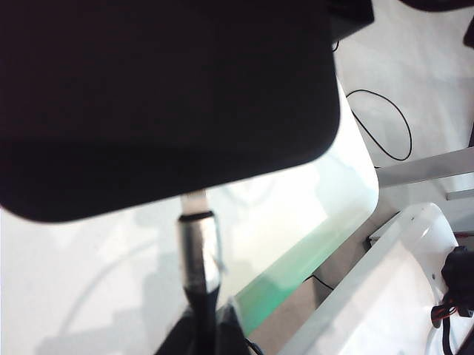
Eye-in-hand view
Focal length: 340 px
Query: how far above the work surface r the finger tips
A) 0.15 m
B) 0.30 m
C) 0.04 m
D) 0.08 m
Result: A) 0.15 m
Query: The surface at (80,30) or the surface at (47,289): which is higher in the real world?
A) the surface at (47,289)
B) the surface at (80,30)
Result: B) the surface at (80,30)
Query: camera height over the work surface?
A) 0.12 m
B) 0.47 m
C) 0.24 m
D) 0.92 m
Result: C) 0.24 m
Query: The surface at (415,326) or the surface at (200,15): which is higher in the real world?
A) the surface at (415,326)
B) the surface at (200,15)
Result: B) the surface at (200,15)
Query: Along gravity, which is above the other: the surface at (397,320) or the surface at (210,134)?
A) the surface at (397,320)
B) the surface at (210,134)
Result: B) the surface at (210,134)
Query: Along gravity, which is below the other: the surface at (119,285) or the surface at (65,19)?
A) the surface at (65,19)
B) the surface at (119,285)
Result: B) the surface at (119,285)
